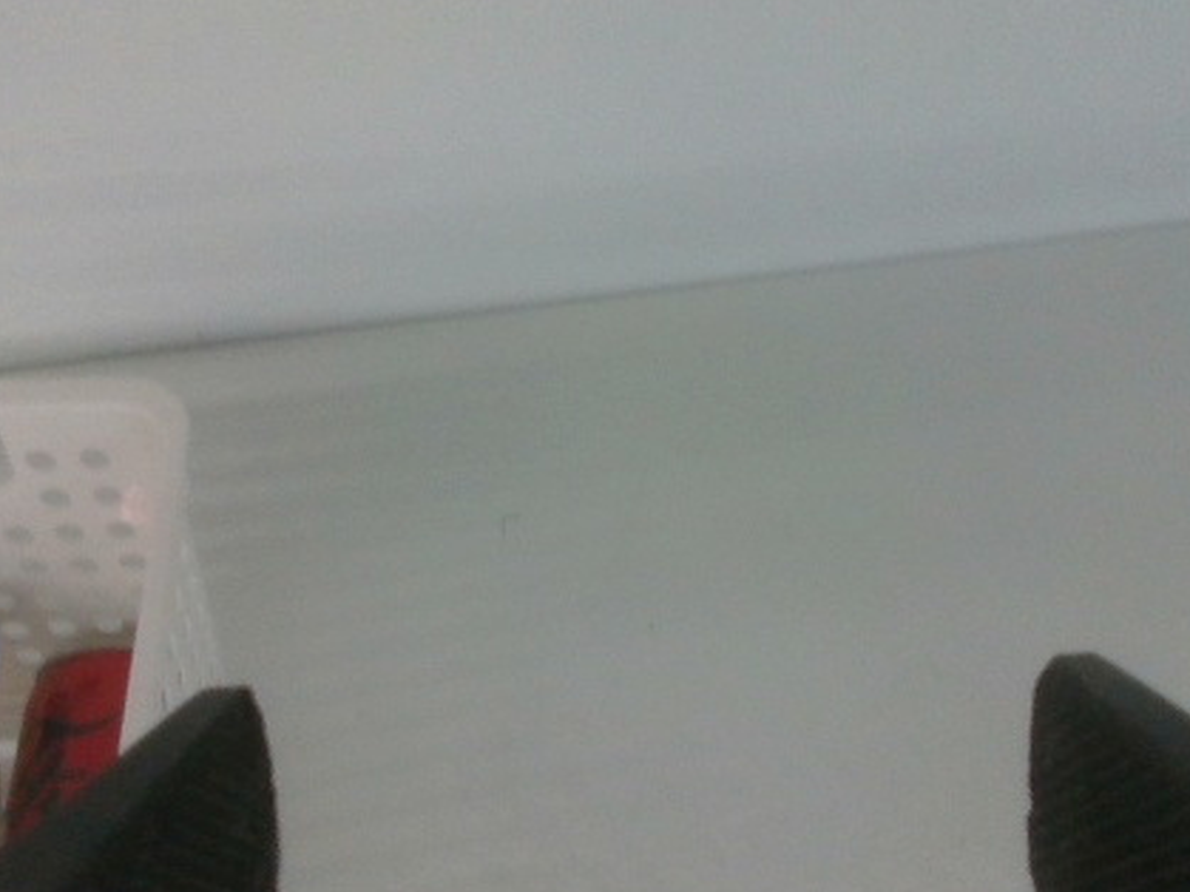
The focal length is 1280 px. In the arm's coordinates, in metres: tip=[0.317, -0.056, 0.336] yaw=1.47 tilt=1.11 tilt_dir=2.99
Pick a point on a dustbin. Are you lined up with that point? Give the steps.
Dustbin: pixel (75, 481)
Spot straight below the gripper: below the image
Gap right in the image ≈ -0.152 m
Gap up in the image ≈ 0.195 m
Image right, in the arm's axes = (cos(yaw), sin(yaw)) = (cos(1.47), sin(1.47)) = (0.101, 0.995)
Image up, in the arm's axes = (-sin(yaw), cos(yaw)) = (-0.995, 0.101)
Move = gap right × image right + gap up × image up = -0.152 × (0.101, 0.995) + 0.195 × (-0.995, 0.101) = (-0.209, -0.132) m
New position = tip + move = (0.317, -0.056) + (-0.209, -0.132) = (0.108, -0.188) m
Length of the move = √((-0.209)² + (-0.132)²) = 0.247 m
Lined up (within 0.02 m)? 0.247 ≥ 0.02, so no
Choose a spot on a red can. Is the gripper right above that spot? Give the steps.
Red can: pixel (75, 728)
Spot straight below the gripper: below the image
Gap right in the image ≈ -0.155 m
Gap up in the image ≈ 0.147 m
Image right, in the arm's axes = (cos(yaw), sin(yaw)) = (cos(1.47), sin(1.47)) = (0.101, 0.995)
Image up, in the arm's axes = (-sin(yaw), cos(yaw)) = (-0.995, 0.101)
Move = gap right × image right + gap up × image up = -0.155 × (0.101, 0.995) + 0.147 × (-0.995, 0.101) = (-0.162, -0.139) m
New position = tip + move = (0.317, -0.056) + (-0.162, -0.139) = (0.155, -0.195) m
Length of the move = √((-0.162)² + (-0.139)²) = 0.213 m
Lined up (within 0.02 m)? 0.213 ≥ 0.02, so no
